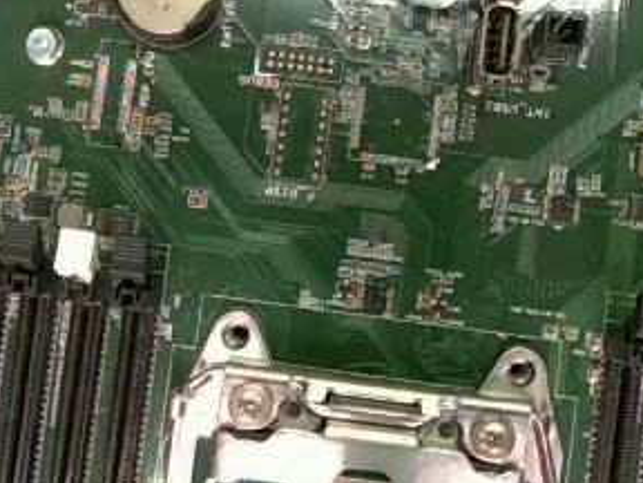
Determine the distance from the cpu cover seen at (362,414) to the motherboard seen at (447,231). The distance is about 3.9 cm.
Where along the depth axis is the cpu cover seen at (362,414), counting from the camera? It's 16.8 cm away.
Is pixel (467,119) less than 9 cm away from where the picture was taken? no
